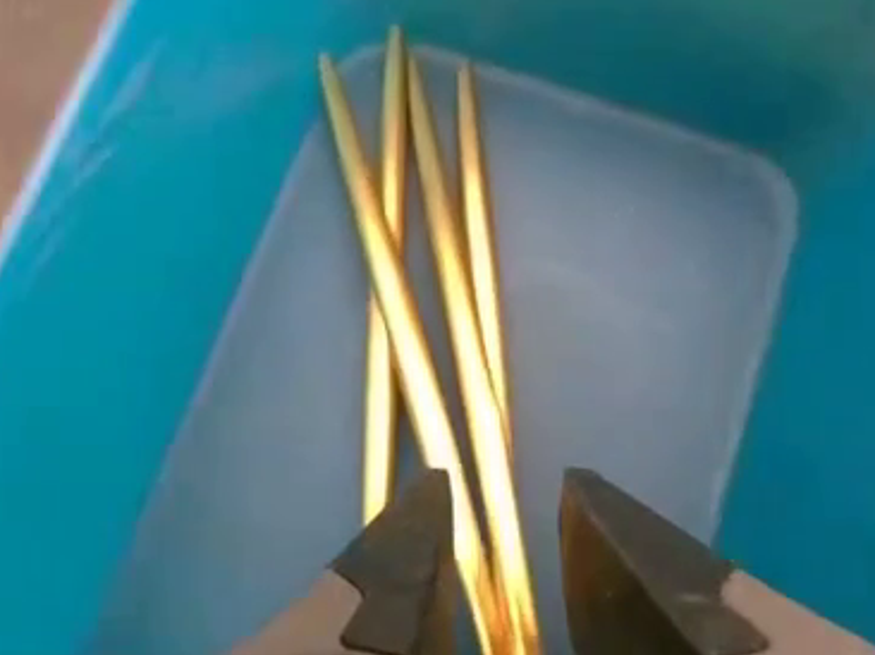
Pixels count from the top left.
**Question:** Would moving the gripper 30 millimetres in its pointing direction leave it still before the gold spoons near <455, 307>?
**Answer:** Yep.

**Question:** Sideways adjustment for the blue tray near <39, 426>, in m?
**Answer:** 0.073 metres left.

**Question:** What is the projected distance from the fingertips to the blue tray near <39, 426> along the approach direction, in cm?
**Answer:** Approximately 1.4 centimetres.

